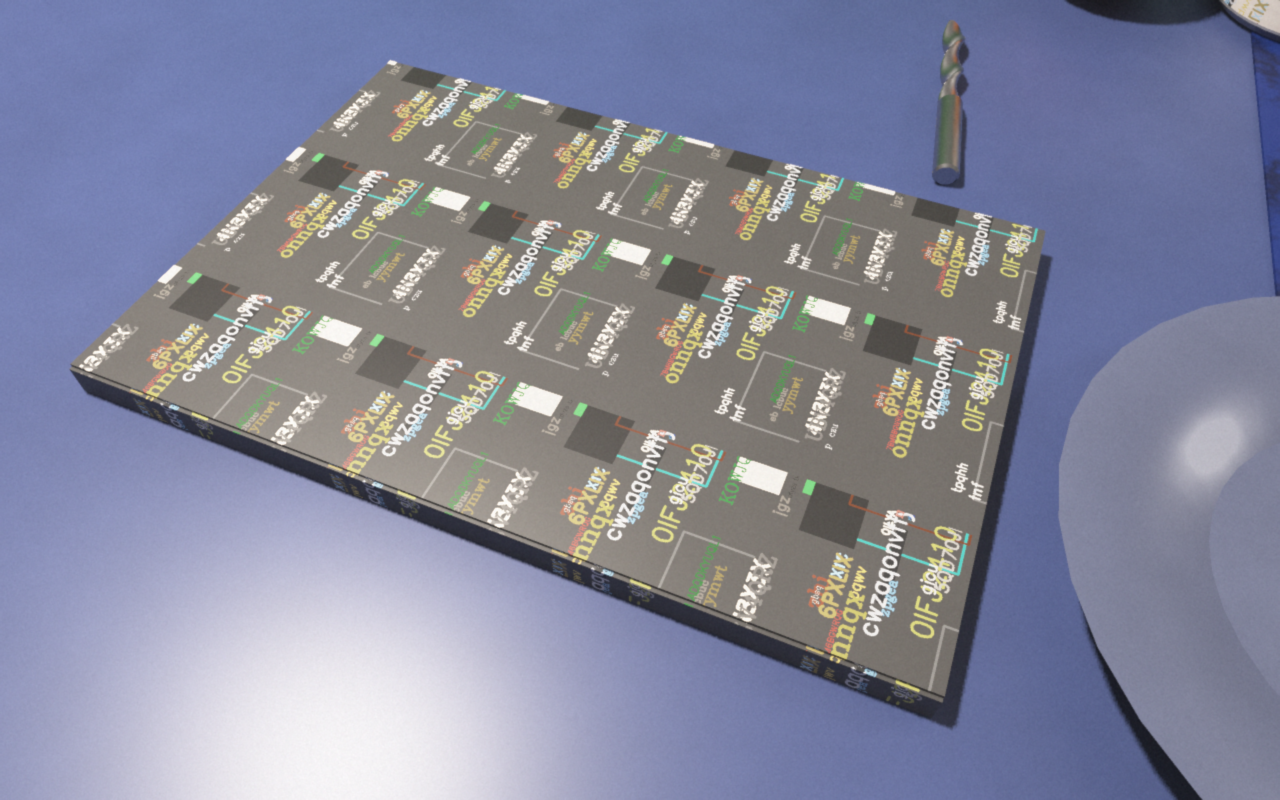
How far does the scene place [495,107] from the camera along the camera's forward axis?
32.4 centimetres

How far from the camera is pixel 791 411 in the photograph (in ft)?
0.796

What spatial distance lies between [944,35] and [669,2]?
111mm

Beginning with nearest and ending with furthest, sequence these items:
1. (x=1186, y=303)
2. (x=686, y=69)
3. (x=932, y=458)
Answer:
(x=932, y=458) < (x=1186, y=303) < (x=686, y=69)

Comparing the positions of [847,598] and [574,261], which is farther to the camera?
[574,261]

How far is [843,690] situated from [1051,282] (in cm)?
15.2

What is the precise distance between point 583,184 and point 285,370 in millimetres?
109

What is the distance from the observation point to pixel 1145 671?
0.635 ft

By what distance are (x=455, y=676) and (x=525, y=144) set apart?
0.178m

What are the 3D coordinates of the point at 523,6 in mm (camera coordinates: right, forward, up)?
(-48, 385, 161)

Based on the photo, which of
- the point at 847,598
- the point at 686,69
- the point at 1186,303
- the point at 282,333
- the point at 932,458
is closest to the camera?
the point at 847,598

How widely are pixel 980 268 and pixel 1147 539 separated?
9.4 centimetres

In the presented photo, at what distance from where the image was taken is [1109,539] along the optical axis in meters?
0.214

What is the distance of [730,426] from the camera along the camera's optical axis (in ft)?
0.785

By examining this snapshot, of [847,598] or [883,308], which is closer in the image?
[847,598]

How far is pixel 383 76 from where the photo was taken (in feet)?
1.098

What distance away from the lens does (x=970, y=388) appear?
248 mm

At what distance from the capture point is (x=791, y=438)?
237 millimetres

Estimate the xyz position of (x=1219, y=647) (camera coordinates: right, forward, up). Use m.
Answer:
(0.126, 0.205, -0.054)

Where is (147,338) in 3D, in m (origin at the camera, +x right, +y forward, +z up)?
(-0.134, 0.255, 0.017)

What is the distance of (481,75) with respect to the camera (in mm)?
353

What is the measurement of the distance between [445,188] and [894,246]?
0.458 ft

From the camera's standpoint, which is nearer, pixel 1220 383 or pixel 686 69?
pixel 1220 383
